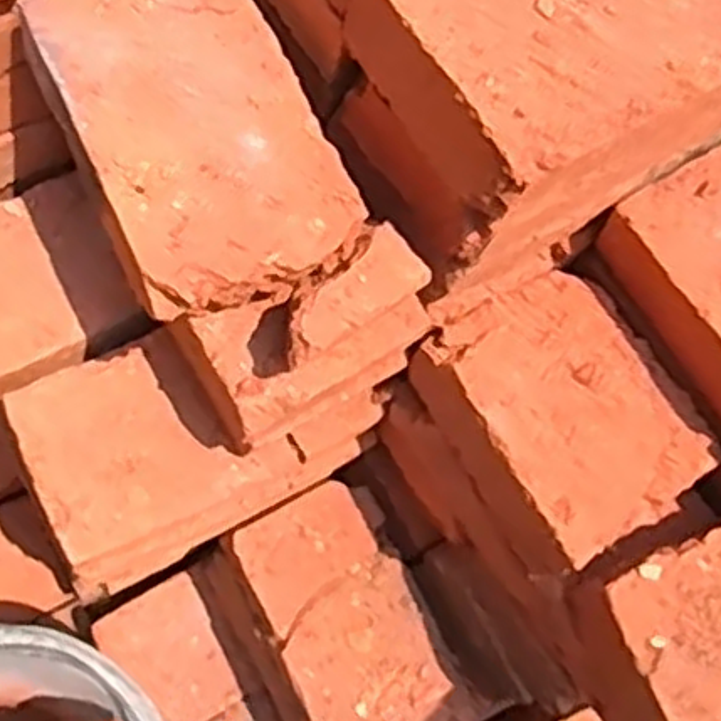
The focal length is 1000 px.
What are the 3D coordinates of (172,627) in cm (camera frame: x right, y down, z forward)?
(-13.9, 19.3, 73.2)

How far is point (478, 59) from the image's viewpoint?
13.95 inches

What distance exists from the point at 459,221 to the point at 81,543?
9.96 inches

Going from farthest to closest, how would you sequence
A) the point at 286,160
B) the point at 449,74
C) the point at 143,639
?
the point at 143,639 > the point at 286,160 > the point at 449,74

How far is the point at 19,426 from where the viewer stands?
511 mm

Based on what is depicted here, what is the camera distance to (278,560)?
0.617 meters

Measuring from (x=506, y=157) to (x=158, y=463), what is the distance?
10.61 inches

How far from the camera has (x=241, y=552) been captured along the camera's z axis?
60.9cm

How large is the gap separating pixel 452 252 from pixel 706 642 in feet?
0.666

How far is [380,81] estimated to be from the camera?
15.50 inches

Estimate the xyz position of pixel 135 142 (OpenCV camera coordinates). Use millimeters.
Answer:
(-96, -93, 408)

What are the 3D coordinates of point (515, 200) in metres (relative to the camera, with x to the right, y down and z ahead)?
(0.055, -0.059, 0.372)

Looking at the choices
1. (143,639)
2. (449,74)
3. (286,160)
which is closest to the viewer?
(449,74)

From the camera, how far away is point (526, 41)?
362 mm

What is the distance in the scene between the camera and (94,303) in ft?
1.757

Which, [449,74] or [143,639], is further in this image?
[143,639]

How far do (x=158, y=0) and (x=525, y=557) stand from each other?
314 millimetres

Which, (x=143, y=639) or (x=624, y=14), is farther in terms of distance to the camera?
(x=143, y=639)

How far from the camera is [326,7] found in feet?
1.339

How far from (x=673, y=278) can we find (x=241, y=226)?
0.200 meters

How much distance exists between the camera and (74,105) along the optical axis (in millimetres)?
405

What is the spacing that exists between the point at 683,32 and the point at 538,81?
0.204ft
